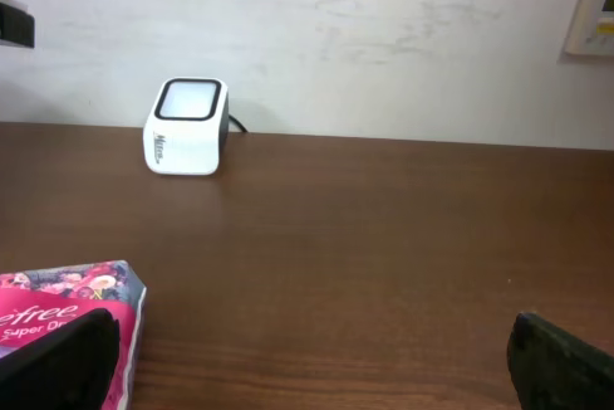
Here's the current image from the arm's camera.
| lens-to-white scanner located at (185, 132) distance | 480 mm |
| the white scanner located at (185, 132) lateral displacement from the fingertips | left by 152 mm |
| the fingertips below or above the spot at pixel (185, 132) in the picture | below |
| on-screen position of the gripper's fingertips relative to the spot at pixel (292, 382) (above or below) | above |
